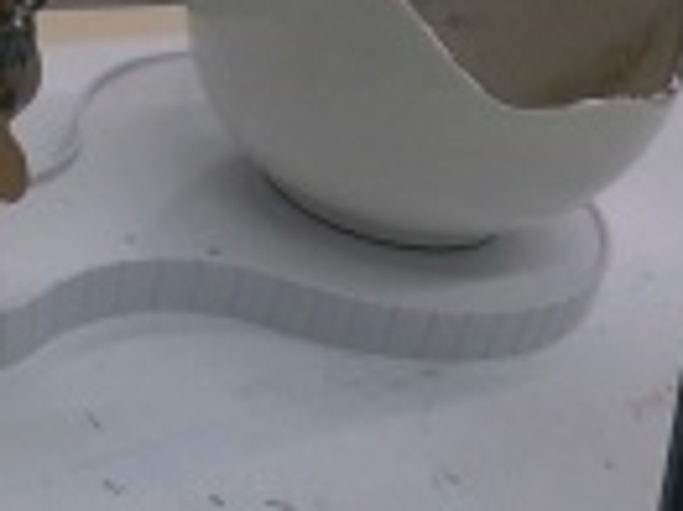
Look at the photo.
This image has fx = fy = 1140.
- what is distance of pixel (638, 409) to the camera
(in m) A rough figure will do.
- Approx. 0.32 metres
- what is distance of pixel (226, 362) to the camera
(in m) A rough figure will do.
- Approx. 0.28 metres
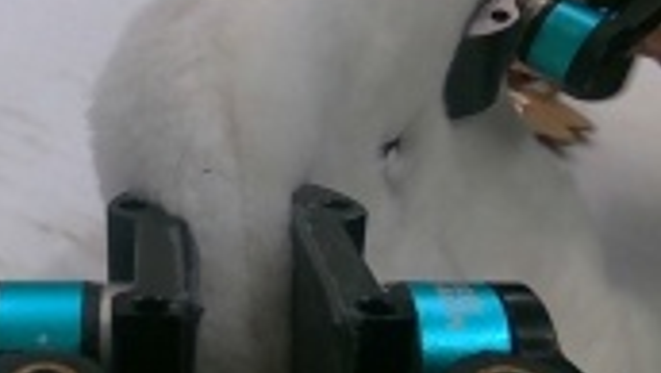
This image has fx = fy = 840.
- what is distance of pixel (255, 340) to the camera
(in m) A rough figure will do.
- Approx. 0.10 metres
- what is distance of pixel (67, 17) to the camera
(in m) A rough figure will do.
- Approx. 0.33 metres
